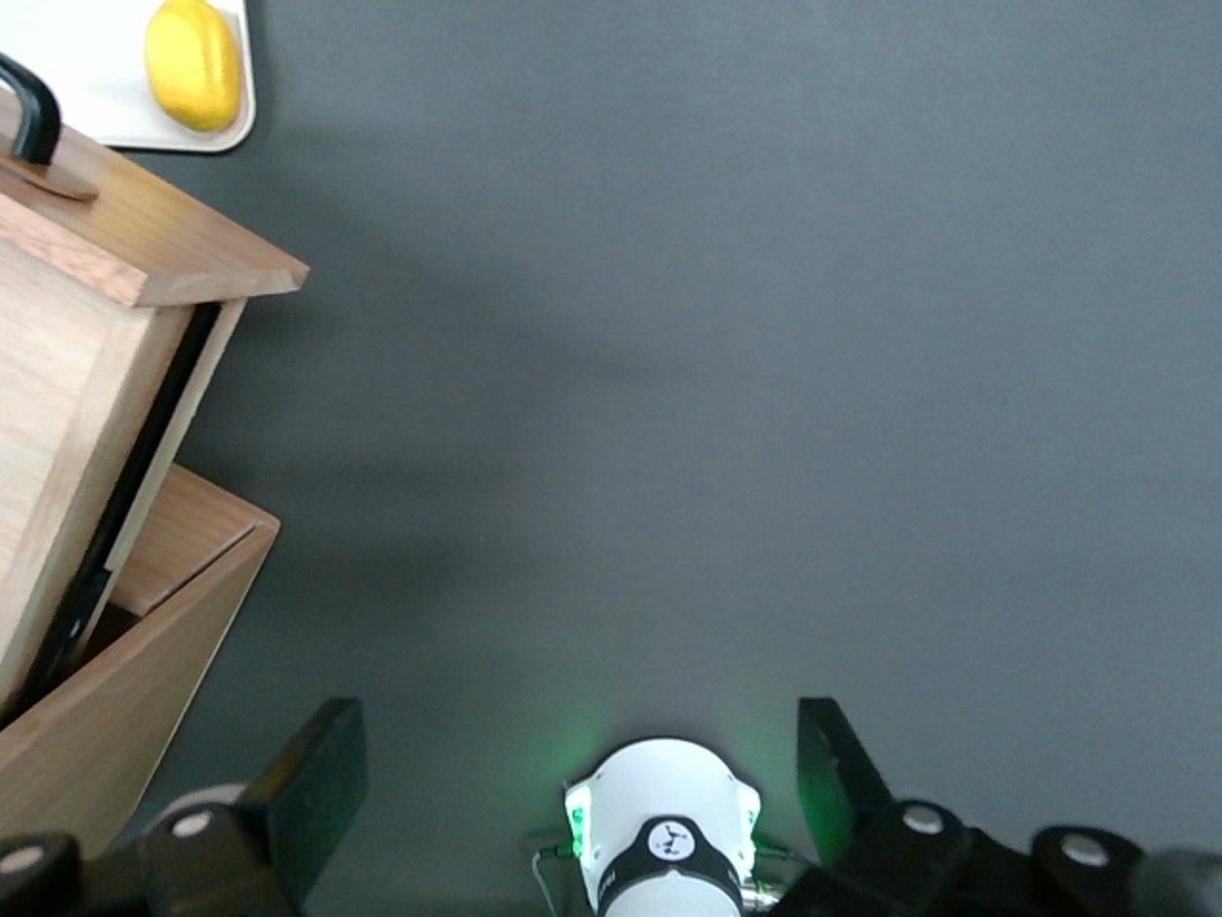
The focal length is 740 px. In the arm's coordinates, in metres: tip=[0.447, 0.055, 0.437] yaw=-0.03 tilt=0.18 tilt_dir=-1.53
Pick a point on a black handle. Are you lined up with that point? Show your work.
Black handle: at (35, 138)
Where the gripper would land: (600, 354)
Error right in the image: about -0.214 m
Error up in the image: about 0.136 m
Image right, in the arm's axes = (cos(yaw), sin(yaw)) = (cos(-0.03), sin(-0.03)) = (1.000, -0.030)
Image up, in the arm's axes = (-sin(yaw), cos(yaw)) = (0.030, 1.000)
Move = error right * image right + error up * image up = -0.214 * (1.000, -0.030) + 0.136 * (0.030, 1.000) = (-0.210, 0.142) m
Target = tip + move = (0.447, 0.055) + (-0.210, 0.142) = (0.237, 0.197) m
Distance to move = sqrt((-0.210)^2 + 0.142^2) = 0.254 m
Lined up (within 0.02 m)? 0.254 >= 0.02, so no
